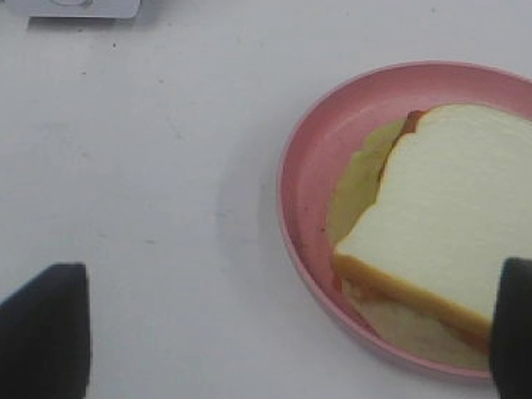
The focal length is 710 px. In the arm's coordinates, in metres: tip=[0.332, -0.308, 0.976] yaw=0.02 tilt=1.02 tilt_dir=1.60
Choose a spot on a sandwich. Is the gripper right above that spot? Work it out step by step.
Sandwich: at (464, 205)
Spot straight below the gripper: below the picture
Offset right in the picture ≈ 0.093 m
Offset up in the picture ≈ 0.144 m
Picture right, in the arm's axes = (cos(yaw), sin(yaw)) = (cos(0.02), sin(0.02)) = (1.000, 0.020)
Picture up, in the arm's axes = (-sin(yaw), cos(yaw)) = (-0.020, 1.000)
Move = offset right · picture right + offset up · picture up = 0.093 · (1.000, 0.020) + 0.144 · (-0.020, 1.000) = (0.090, 0.146) m
Target = tip + move = (0.332, -0.308) + (0.090, 0.146) = (0.422, -0.162) m
Distance to move = √(0.090² + 0.146²) = 0.172 m
Lined up (within 0.02 m)? 0.172 ≥ 0.02, so no
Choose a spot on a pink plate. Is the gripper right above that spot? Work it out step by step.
Pink plate: at (315, 160)
Spot straight below the gripper: below the picture
Offset right in the picture ≈ 0.019 m
Offset up in the picture ≈ 0.201 m
Picture right, in the arm's axes = (cos(yaw), sin(yaw)) = (cos(0.02), sin(0.02)) = (1.000, 0.020)
Picture up, in the arm's axes = (-sin(yaw), cos(yaw)) = (-0.020, 1.000)
Move = offset right · picture right + offset up · picture up = 0.019 · (1.000, 0.020) + 0.201 · (-0.020, 1.000) = (0.015, 0.201) m
Target = tip + move = (0.332, -0.308) + (0.015, 0.201) = (0.347, -0.107) m
Distance to move = √(0.015² + 0.201²) = 0.202 m
Lined up (within 0.02 m)? 0.202 ≥ 0.02, so no
